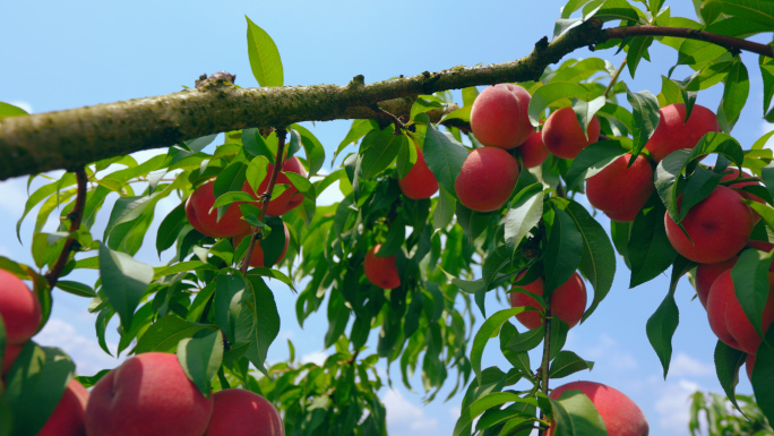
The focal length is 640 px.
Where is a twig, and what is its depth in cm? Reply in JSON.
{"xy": [266, 199], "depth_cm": 59.6}
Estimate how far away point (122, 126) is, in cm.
45.8
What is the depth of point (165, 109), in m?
0.493
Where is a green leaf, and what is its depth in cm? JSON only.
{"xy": [593, 254], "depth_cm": 60.3}
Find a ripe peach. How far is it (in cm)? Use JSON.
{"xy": [713, 228], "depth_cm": 52.5}
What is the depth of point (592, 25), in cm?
61.1
